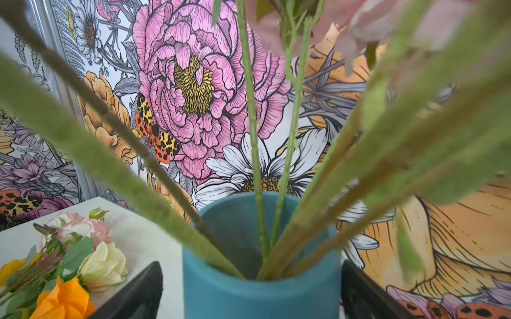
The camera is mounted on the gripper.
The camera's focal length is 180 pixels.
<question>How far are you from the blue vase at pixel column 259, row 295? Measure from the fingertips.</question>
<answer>4.4 centimetres</answer>
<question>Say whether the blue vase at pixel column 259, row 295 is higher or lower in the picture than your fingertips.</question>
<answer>lower</answer>
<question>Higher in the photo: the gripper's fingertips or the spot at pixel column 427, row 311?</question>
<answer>the gripper's fingertips</answer>
